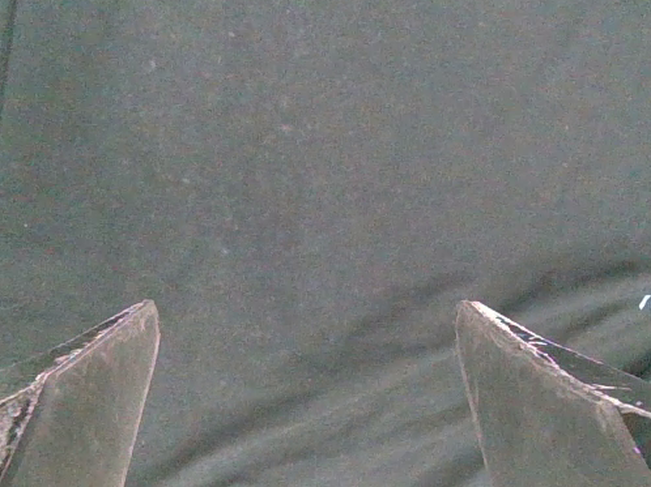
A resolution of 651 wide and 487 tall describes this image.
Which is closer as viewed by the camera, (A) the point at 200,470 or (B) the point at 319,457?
(A) the point at 200,470

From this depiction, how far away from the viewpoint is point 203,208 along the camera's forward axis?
22.5 cm

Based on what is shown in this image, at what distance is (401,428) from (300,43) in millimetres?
213

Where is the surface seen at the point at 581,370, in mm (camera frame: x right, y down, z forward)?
(46, 23, 89)

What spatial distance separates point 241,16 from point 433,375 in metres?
0.215

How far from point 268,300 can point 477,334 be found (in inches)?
5.18

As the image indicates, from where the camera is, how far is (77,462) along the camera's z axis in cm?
9.2

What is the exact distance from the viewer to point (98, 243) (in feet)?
0.672

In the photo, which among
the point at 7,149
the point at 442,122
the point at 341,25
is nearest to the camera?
the point at 7,149

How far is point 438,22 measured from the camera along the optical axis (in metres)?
0.280

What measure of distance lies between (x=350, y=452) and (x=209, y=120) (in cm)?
18.5

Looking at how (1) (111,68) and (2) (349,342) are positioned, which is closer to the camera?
(1) (111,68)

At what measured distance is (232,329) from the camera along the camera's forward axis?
233 mm

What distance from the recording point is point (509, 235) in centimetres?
31.2

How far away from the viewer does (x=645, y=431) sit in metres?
0.064

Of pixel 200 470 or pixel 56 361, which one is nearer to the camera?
pixel 56 361

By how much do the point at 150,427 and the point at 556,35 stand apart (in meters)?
0.330

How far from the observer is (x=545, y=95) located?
0.321 m

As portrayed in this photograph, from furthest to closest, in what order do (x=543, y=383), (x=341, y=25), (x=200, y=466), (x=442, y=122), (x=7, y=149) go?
1. (x=442, y=122)
2. (x=341, y=25)
3. (x=200, y=466)
4. (x=7, y=149)
5. (x=543, y=383)

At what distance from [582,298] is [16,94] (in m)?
0.342

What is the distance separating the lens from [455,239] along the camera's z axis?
0.958 feet

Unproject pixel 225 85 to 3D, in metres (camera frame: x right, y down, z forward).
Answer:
(-0.046, -0.072, 0.227)

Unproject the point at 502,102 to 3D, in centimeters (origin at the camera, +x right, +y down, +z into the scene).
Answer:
(10.7, -8.6, 30.4)
